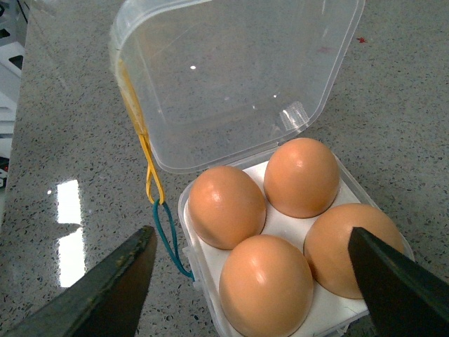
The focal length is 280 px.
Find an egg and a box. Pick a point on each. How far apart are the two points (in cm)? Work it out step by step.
Egg: pixel (266, 284), depth ≈ 10.9 cm
Box: pixel (284, 224), depth ≈ 15.2 cm
Difference in the image plane ≈ 2.2 cm
Depth difference = 15.2 - 10.9 = 4.3 cm
Distance = √(difference in the image plane² + depth difference²) = √(2.2² + 4.3²) = 4.8 cm
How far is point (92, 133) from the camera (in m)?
0.26
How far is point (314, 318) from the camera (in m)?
0.12
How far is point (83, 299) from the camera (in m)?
0.06
